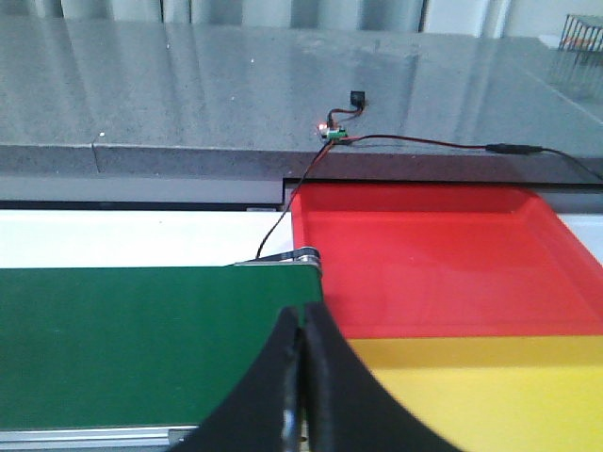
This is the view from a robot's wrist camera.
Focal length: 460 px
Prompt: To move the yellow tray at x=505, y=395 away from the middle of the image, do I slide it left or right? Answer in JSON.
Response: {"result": "right"}

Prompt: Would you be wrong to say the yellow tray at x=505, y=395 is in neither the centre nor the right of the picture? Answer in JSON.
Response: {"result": "yes"}

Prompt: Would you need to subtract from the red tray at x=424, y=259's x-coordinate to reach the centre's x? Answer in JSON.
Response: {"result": "yes"}

